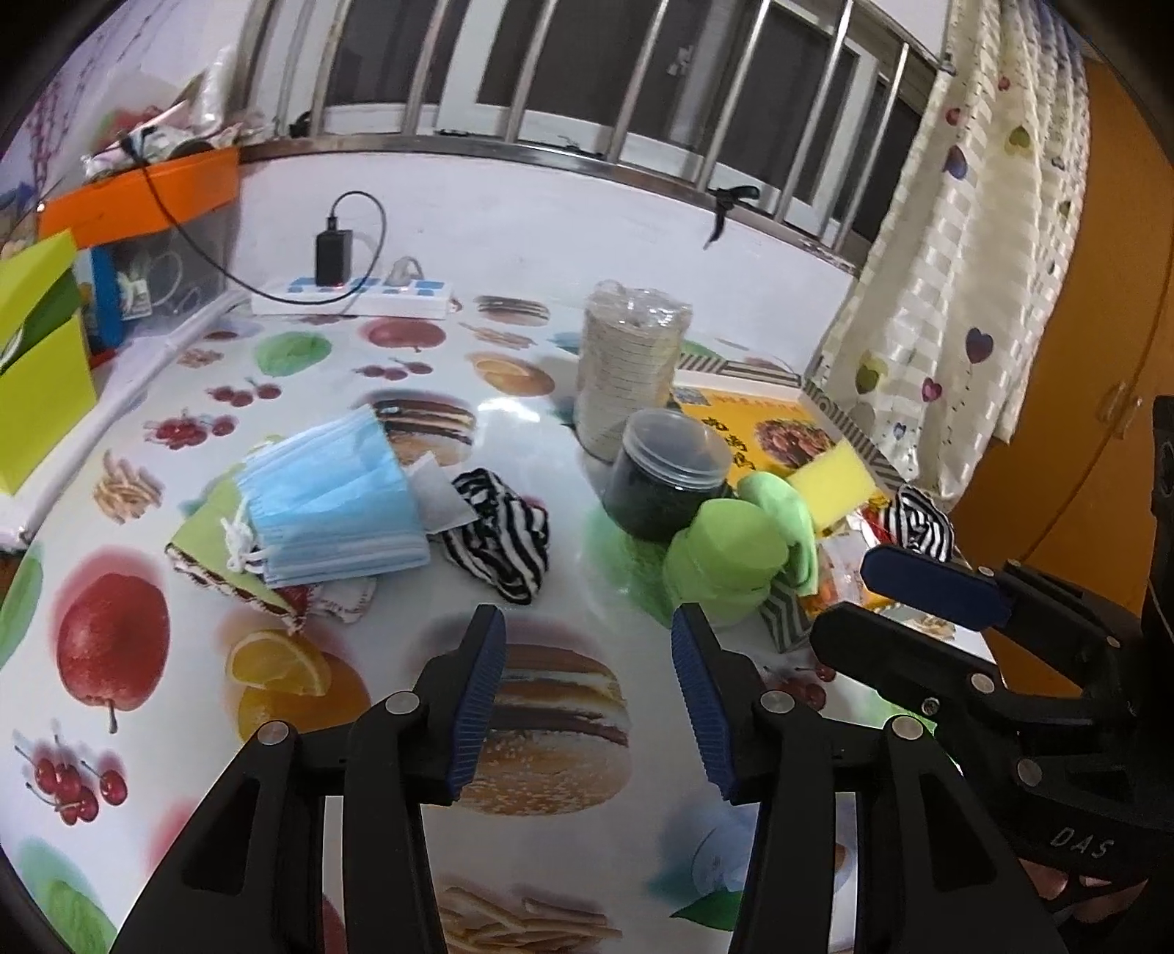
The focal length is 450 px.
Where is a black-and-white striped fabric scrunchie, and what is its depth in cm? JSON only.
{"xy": [503, 544], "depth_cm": 21.9}
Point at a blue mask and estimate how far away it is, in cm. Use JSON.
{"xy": [328, 498], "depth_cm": 19.4}
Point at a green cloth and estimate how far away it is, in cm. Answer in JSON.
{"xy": [760, 488], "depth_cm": 28.0}
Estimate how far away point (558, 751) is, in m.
0.173
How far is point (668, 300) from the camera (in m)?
0.286
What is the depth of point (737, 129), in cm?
52.5
